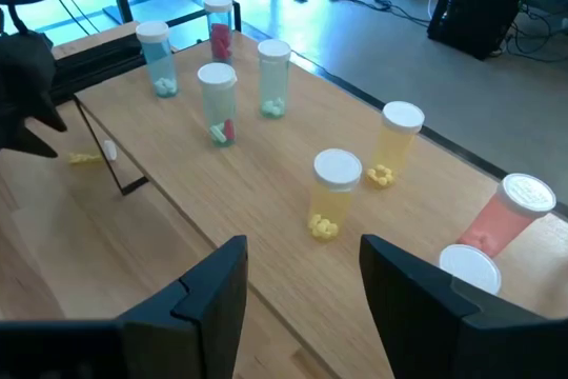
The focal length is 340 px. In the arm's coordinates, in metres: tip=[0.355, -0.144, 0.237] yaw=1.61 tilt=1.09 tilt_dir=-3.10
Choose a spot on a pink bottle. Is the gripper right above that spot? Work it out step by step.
Pink bottle: pixel (521, 201)
Spot straight below the gripper: (294, 348)
Error right in the image: about 0.116 m
Error up in the image: about 0.054 m
Image right, in the arm's axes = (cos(yaw), sin(yaw)) = (cos(1.61), sin(1.61)) = (-0.039, 0.999)
Image up, in the arm's axes = (-sin(yaw), cos(yaw)) = (-0.999, -0.039)
Move = error right * image right + error up * image up = 0.116 * (-0.039, 0.999) + 0.054 * (-0.999, -0.039) = (-0.058, 0.114) m
New position = tip + move = (0.355, -0.144) + (-0.058, 0.114) = (0.297, -0.030) m
Distance to move = sqrt((-0.058)^2 + 0.114^2) = 0.128 m
Lined up (within 0.02 m)? 0.128 >= 0.02, so no
